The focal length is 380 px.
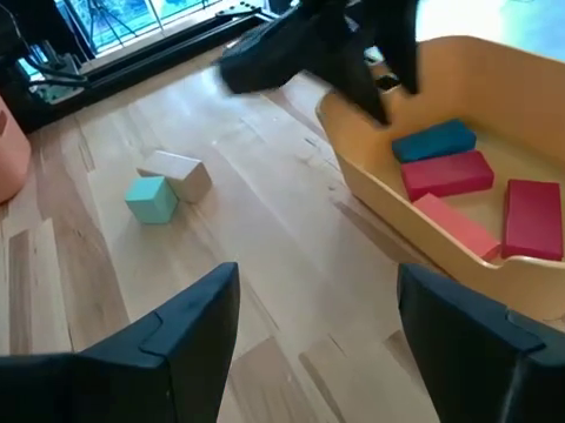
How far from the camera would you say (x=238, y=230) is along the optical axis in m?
0.317

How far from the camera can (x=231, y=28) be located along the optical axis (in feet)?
1.955

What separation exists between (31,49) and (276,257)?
19.36 inches

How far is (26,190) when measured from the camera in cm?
42.9

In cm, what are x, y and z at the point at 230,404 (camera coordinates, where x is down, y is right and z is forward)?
(11.3, -3.1, 22.2)

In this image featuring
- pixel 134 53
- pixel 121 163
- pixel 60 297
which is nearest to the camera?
pixel 60 297

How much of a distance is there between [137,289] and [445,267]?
22.4 centimetres

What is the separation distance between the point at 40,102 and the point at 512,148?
571mm

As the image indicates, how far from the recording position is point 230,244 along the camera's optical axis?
30.7 centimetres

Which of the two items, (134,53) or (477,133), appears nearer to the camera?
(477,133)

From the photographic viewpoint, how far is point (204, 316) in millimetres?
75

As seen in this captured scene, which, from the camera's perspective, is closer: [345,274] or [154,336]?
[154,336]

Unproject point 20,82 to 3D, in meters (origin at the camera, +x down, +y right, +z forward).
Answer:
(-0.172, -0.349, 0.508)

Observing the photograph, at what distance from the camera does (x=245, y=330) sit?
9.94 inches

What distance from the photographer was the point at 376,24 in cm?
25.3

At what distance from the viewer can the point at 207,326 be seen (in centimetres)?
7.7

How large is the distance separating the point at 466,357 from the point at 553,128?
10.32 inches

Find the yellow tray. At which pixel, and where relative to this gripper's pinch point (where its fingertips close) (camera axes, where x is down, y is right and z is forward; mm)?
[441,257], offset (10, 87, 125)
